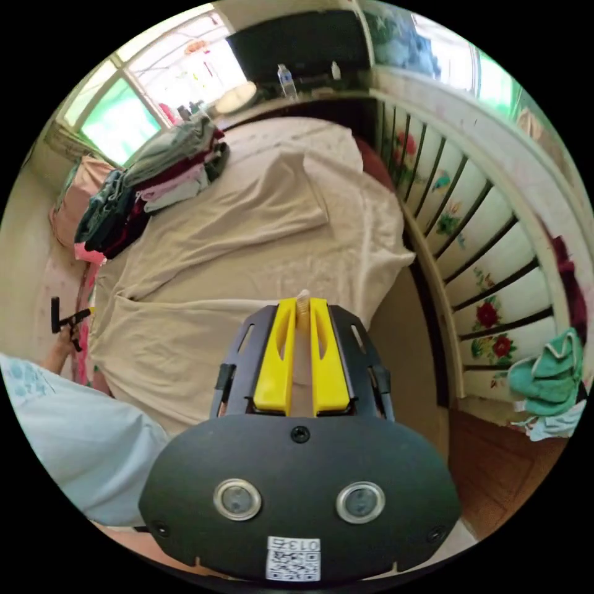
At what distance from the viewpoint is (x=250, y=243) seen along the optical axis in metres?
0.317

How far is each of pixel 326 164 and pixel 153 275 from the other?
522 millimetres

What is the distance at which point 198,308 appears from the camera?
1.028 ft

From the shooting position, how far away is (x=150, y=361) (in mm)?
298

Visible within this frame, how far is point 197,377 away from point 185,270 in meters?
0.242

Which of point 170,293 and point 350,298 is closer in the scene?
point 350,298

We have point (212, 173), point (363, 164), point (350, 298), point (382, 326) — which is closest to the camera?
point (350, 298)

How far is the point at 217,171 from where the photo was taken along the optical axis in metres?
0.434

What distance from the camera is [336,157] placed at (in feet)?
1.164

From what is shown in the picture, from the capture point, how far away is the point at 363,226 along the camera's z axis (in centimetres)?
28.1

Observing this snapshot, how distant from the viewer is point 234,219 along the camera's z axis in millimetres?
344

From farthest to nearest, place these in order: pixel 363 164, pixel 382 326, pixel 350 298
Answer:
pixel 382 326
pixel 363 164
pixel 350 298

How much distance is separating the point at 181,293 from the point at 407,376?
1.144 metres

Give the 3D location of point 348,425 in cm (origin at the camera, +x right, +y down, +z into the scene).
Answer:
(1.6, 4.0, 4.5)

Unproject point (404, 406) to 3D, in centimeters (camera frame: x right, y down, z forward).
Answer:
(63.6, 63.2, 79.3)

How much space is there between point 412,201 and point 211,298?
101.4 cm

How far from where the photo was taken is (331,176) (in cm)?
33.3

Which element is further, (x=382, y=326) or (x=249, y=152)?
(x=382, y=326)

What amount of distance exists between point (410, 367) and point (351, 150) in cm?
109.1

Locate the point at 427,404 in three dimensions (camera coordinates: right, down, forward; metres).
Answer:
(0.793, 0.638, 0.757)

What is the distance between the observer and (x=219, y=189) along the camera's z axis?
0.420 m

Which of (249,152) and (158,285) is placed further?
(249,152)

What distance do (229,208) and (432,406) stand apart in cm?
136.6
